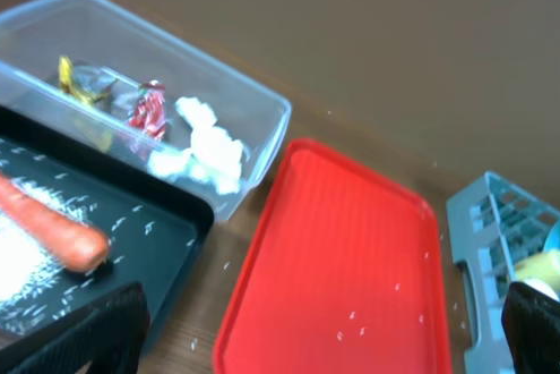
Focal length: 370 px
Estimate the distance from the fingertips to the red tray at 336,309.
The red tray at 336,309 is 388 mm away.
